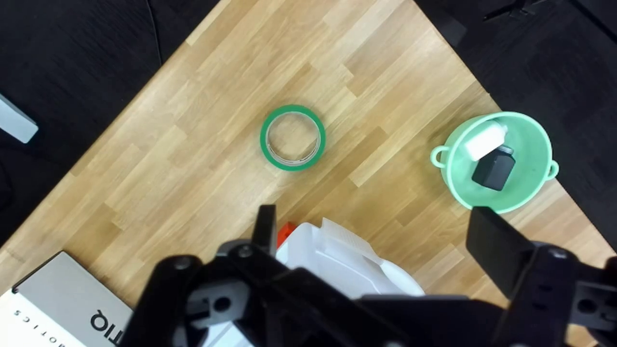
In this photo, of pixel (x=270, y=313) and the black bottle @ (x=494, y=169), the more distant one is the black bottle @ (x=494, y=169).
In this photo, of the green tape @ (x=320, y=137) and pixel (x=503, y=253), the more distant one is the green tape @ (x=320, y=137).
In this photo, of pixel (x=525, y=268) and pixel (x=255, y=128), the more distant one is pixel (x=255, y=128).
In this photo, of pixel (x=136, y=147) and pixel (x=185, y=23), the more distant one is pixel (x=185, y=23).
The real-world distance between pixel (x=525, y=268) and pixel (x=255, y=128) is approximately 19 inches.
The real-world distance between the green tape @ (x=320, y=137) and pixel (x=503, y=253) is approximately 16 inches.
From the lens, the white bottle @ (x=484, y=140) is about 21 inches away.
